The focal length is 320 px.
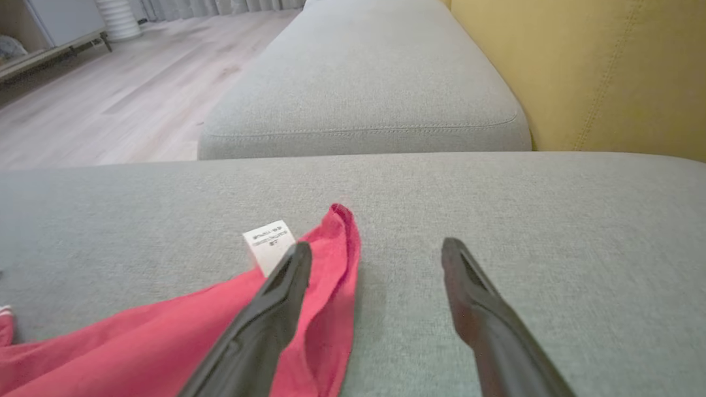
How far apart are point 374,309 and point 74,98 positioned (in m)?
2.319

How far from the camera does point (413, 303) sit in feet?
0.650

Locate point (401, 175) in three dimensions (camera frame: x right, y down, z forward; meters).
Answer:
(0.048, -0.022, 0.322)

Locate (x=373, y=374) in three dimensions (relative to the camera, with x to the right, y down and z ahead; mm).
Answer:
(11, 95, 167)

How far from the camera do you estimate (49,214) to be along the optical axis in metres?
0.324

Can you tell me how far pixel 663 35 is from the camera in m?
0.343

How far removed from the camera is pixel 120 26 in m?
2.787

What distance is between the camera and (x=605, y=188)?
0.928 ft

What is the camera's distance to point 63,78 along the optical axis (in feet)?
7.136

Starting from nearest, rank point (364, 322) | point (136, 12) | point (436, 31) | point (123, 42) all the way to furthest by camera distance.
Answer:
point (364, 322)
point (436, 31)
point (123, 42)
point (136, 12)

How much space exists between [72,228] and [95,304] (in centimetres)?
11.8

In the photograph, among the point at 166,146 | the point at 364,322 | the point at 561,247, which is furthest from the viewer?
the point at 166,146

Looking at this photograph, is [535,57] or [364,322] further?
[535,57]

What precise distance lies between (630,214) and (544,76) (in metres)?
0.337

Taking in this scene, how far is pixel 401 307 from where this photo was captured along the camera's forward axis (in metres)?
0.197

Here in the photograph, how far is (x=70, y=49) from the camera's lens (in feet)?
8.639

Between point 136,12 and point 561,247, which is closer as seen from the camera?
point 561,247

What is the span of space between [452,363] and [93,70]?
2878mm

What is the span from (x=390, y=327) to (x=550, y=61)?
502mm

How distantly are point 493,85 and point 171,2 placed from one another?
387.1 centimetres

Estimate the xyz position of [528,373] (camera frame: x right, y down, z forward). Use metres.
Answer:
(0.035, 0.035, 0.059)

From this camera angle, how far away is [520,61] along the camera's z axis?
1.955ft

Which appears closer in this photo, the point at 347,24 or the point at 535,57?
the point at 535,57
